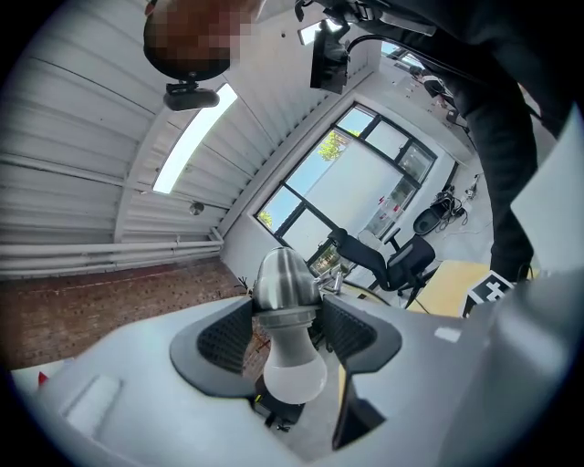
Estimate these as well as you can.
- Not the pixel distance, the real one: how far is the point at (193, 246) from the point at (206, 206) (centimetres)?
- 70.9 centimetres
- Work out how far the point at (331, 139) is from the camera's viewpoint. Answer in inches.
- 98.0 inches
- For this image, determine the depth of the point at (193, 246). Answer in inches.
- 78.2 inches
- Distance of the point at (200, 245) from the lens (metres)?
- 2.050 metres
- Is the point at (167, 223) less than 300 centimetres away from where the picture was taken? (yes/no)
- yes
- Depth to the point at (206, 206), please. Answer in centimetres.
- 213.4 centimetres
